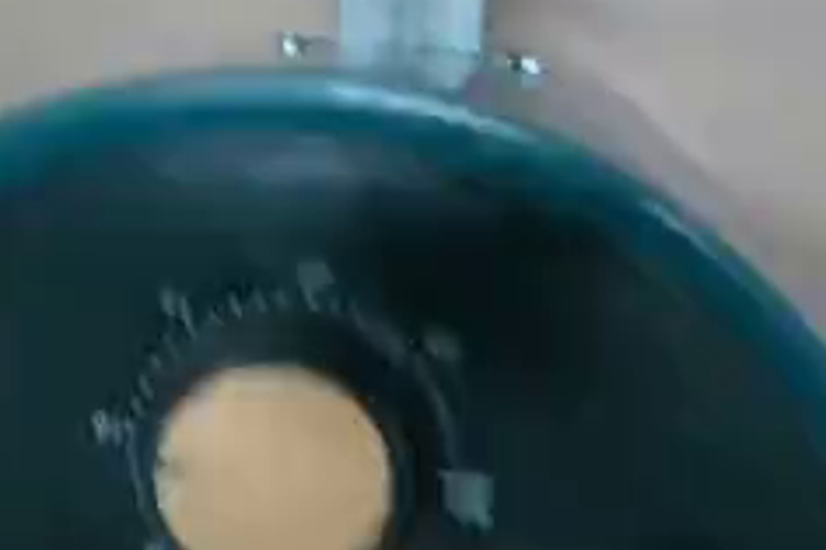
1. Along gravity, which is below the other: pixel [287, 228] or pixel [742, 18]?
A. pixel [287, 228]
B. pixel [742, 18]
B
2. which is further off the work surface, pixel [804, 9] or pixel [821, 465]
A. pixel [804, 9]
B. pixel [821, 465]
B
